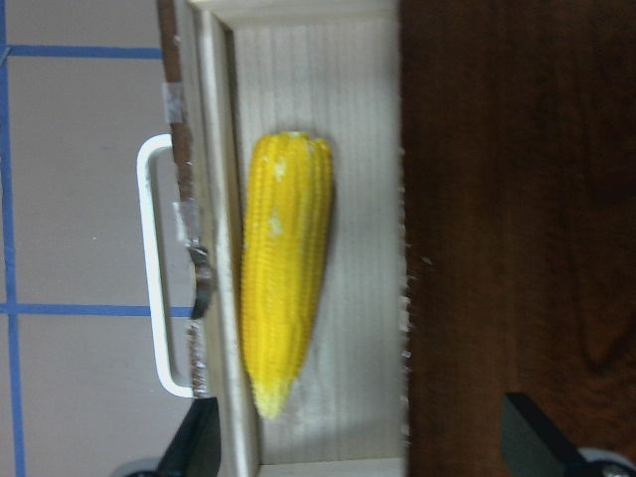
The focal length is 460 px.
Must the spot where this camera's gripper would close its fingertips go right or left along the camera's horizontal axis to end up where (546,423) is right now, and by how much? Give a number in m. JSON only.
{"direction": "right", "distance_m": 0.048}

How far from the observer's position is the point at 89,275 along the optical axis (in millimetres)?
444

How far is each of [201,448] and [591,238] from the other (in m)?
0.204

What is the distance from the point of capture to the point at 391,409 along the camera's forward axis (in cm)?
33.0

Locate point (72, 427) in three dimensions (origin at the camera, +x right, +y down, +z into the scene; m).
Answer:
(-0.248, 0.187, 0.459)

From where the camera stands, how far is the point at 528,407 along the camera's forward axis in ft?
0.432

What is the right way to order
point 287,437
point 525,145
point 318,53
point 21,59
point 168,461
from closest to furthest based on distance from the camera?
point 168,461, point 525,145, point 318,53, point 287,437, point 21,59

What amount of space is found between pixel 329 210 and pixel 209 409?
16.9 centimetres

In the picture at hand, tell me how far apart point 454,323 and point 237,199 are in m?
0.154

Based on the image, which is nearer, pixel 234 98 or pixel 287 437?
pixel 234 98

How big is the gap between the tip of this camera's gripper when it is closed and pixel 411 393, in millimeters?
84

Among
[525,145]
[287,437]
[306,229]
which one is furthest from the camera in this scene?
[287,437]

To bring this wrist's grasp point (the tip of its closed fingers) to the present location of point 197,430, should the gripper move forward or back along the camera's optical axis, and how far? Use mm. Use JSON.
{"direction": "back", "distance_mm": 37}

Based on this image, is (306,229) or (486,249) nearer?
(486,249)

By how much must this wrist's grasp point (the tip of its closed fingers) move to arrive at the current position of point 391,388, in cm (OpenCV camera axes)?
(3.8, 4.8, 16.8)

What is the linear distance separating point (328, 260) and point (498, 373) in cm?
13.1

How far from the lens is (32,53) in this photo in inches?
16.60

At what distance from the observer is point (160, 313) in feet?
1.464

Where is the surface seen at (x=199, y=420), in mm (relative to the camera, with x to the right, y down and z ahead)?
(-34, 50, 128)

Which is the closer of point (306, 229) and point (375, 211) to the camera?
point (306, 229)

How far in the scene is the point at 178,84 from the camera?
238 mm

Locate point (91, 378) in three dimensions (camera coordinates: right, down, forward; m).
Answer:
(-0.226, 0.136, 0.454)

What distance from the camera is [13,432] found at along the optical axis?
0.460 metres

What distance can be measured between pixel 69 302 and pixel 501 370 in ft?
1.302

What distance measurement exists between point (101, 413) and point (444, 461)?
362mm

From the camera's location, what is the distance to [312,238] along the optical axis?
274 mm

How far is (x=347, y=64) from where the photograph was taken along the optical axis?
0.303 metres
